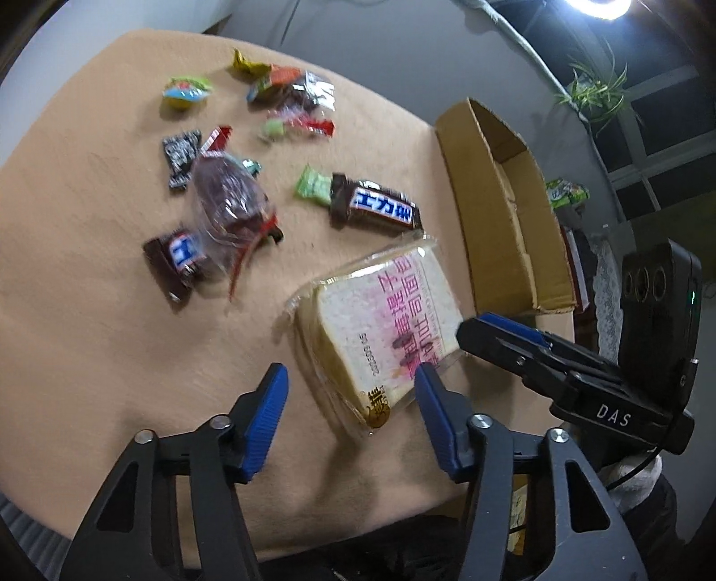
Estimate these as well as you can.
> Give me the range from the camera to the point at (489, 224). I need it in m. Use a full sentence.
The camera is separated from the point at (489, 224) by 0.229 meters.
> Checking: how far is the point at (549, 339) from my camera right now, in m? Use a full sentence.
The camera is separated from the point at (549, 339) by 0.157 meters.
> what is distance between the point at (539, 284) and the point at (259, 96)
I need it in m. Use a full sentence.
The segment joining the point at (539, 284) and the point at (259, 96) has a length of 0.395 meters.
